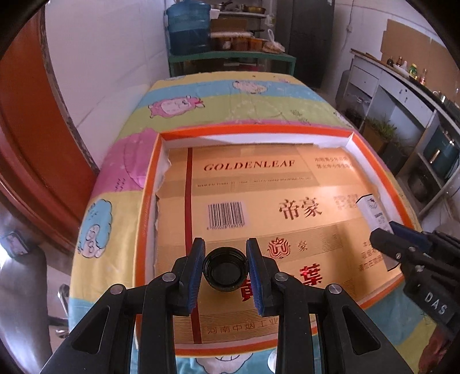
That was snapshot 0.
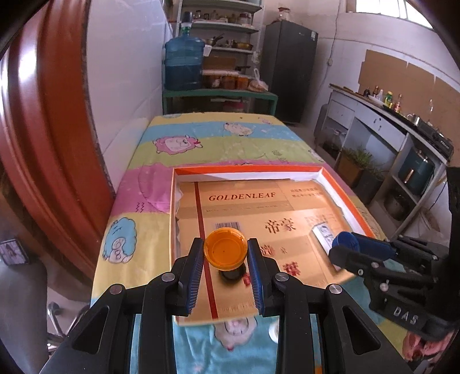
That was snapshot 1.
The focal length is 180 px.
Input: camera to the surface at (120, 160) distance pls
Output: ~30.6 centimeters
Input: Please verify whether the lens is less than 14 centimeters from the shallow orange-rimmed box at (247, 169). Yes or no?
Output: No
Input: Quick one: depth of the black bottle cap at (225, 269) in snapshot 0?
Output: ~10.8 centimeters
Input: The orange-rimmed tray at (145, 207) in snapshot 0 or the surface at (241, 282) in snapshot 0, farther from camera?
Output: The orange-rimmed tray at (145, 207) in snapshot 0
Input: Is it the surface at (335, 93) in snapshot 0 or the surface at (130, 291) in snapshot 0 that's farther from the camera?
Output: The surface at (335, 93) in snapshot 0
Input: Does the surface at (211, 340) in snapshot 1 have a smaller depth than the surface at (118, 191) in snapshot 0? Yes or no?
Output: Yes
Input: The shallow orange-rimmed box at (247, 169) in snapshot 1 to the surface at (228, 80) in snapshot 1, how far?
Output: ~107.3 centimeters
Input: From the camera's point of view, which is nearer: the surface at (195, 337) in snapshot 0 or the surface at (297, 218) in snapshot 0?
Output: The surface at (195, 337) in snapshot 0
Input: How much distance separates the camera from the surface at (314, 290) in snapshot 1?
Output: ~7.1 centimeters
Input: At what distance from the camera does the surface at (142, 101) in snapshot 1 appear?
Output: ~47.6 centimeters
